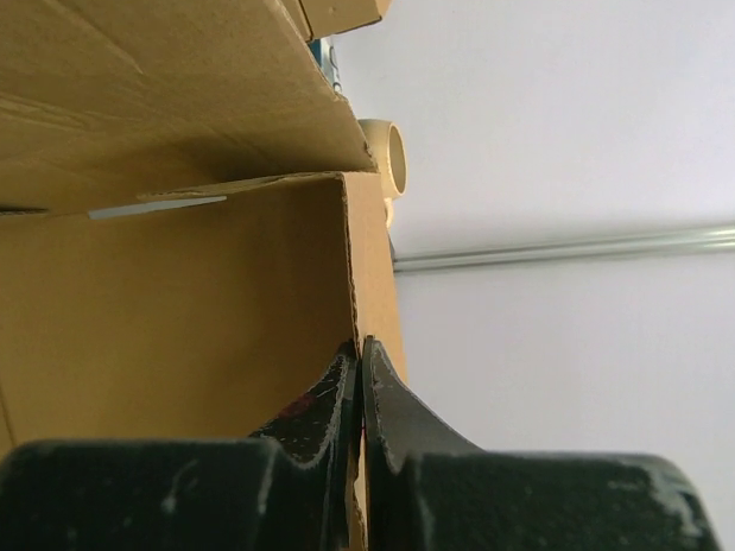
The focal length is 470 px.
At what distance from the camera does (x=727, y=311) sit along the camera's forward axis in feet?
2.125

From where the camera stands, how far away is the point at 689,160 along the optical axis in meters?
0.644

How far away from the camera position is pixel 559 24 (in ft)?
1.779

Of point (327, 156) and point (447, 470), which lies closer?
point (447, 470)

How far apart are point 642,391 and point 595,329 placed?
110 mm

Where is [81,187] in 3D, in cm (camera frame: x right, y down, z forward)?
(-9.8, -3.0, 15.8)

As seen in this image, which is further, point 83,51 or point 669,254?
point 669,254

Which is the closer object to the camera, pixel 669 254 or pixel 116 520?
pixel 116 520

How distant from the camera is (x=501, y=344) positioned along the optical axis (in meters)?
0.713

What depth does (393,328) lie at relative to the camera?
16.2cm

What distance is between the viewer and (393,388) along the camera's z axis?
9.9 centimetres

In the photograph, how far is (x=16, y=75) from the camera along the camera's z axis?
87 mm

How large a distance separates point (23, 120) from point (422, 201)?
69.9 centimetres

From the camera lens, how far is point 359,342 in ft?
0.426

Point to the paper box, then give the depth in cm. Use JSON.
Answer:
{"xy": [171, 312], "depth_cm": 19.2}

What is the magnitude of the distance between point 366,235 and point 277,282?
5.5 cm

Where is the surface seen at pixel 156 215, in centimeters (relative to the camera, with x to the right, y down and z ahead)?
(-8.4, -2.4, 18.6)

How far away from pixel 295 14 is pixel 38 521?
428 mm
